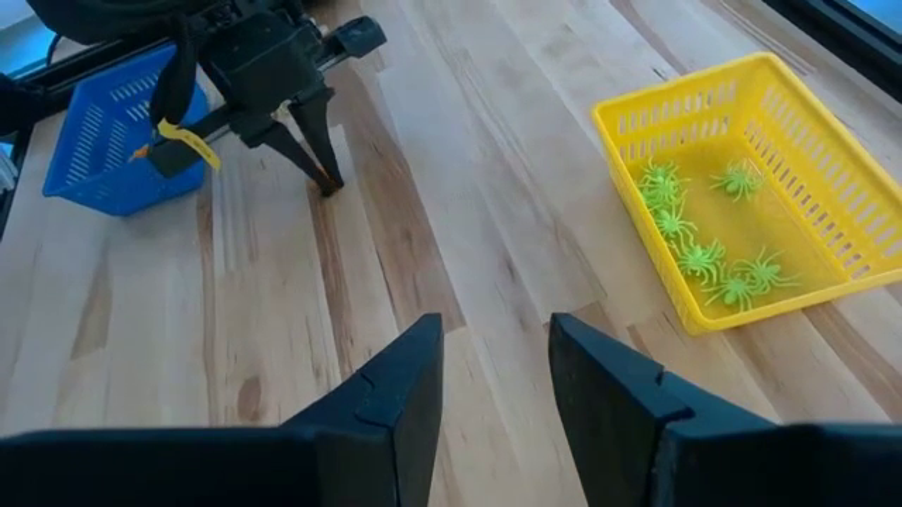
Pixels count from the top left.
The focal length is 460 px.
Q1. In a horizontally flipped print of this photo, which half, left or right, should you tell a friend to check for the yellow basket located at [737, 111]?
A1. left

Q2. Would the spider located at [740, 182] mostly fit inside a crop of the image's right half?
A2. yes

